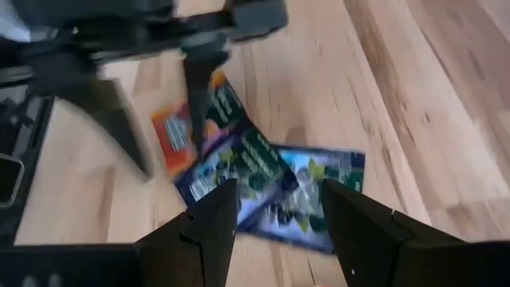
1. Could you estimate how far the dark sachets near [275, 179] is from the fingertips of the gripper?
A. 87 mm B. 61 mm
B
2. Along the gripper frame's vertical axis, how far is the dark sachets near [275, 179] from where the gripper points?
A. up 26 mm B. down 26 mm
B
